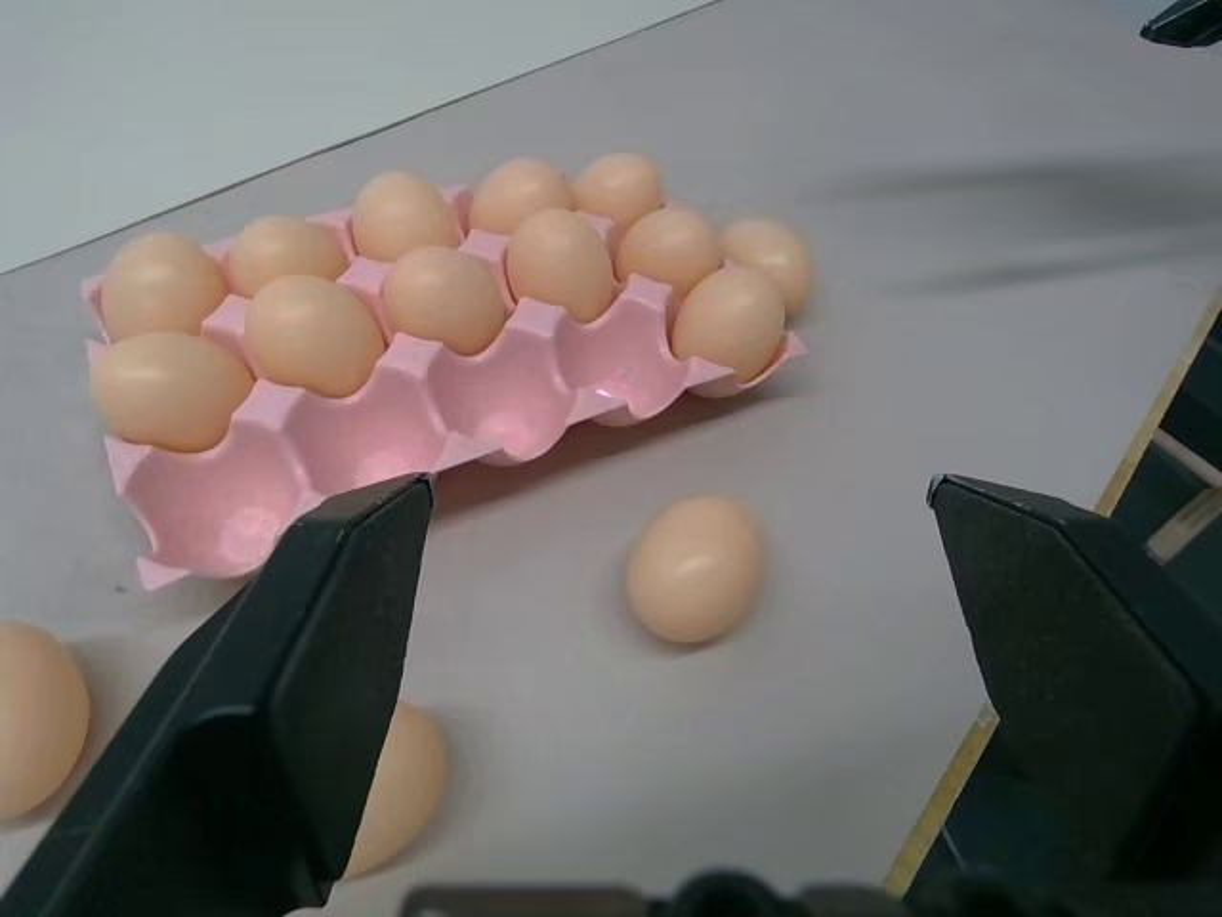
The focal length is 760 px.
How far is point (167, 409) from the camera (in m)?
0.220
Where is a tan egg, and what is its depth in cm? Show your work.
Location: (167, 390)
Edge pixels: (154, 445), (183, 332)
Size in pixels = sqrt((183 - 154)^2 + (445 - 332)^2) = 117 px
True size ≈ 3.6 cm
Depth = focal length * true size / size in pixels = 760 * 3.6 / 117 = 23.4 cm
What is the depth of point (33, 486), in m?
0.236
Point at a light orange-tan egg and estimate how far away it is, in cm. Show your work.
Location: (316, 342)
Edge pixels: (247, 317), (380, 353)
Size in pixels = sqrt((380 - 247)^2 + (353 - 317)^2) = 138 px
True size ≈ 4.1 cm
Depth = focal length * true size / size in pixels = 760 * 4.1 / 138 = 22.6 cm
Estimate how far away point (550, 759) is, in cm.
20.2
